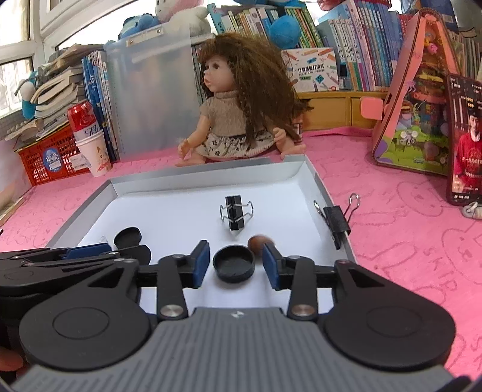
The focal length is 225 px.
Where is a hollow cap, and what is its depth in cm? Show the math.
Position in the image: (234, 266)
Edges: (214, 270), (254, 258)
Size in the image = √((254 − 214)² + (270 − 258)²) = 42 px
Physical size ≈ 3.4 cm
Depth = focal length × physical size / size in the image = 225 × 3.4 / 42 = 18.2 cm
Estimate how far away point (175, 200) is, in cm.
29.4
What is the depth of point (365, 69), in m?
0.395
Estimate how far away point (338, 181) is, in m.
0.281
